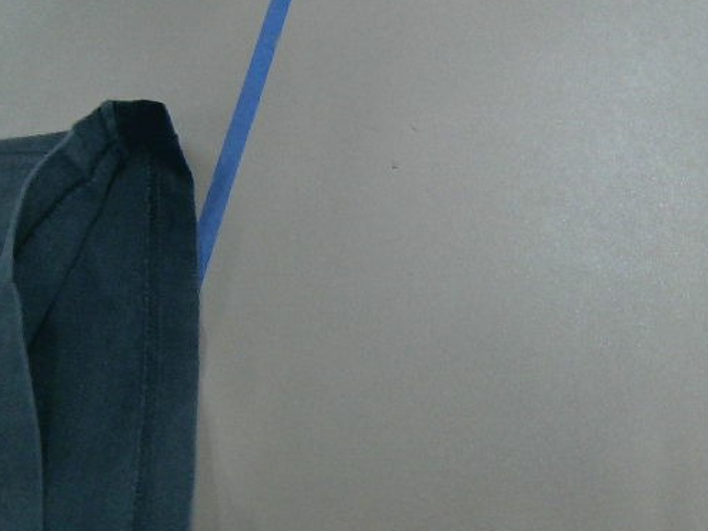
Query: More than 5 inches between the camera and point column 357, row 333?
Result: yes
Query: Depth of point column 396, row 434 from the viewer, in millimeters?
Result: 257 millimeters
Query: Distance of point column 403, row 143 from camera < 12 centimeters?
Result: no
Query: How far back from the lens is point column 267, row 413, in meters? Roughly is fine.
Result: 0.26 meters
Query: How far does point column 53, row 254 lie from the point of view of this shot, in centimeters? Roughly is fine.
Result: 28 centimeters
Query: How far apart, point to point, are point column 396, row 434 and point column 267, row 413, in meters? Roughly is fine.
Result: 0.05 meters
